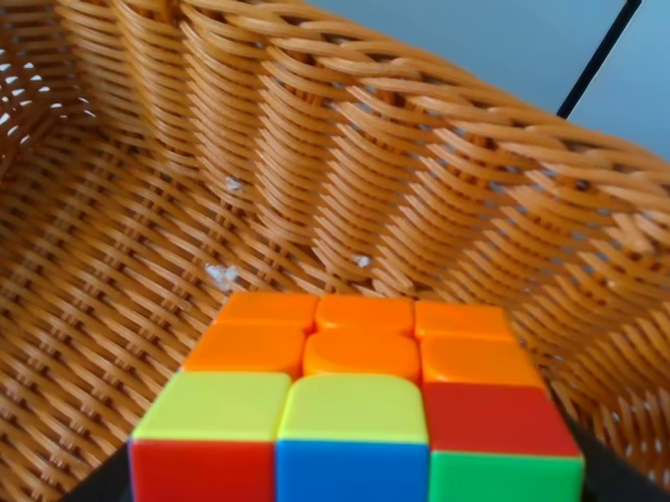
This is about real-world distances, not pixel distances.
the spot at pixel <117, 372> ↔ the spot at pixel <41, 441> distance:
32 mm
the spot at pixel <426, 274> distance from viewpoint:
204 mm
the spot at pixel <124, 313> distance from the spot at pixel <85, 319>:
13 mm
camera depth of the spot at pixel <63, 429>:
211 mm
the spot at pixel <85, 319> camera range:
221 mm
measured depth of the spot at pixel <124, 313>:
222 mm
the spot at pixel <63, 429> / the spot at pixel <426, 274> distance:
130 mm
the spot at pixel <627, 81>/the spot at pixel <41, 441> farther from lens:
the spot at pixel <627, 81>
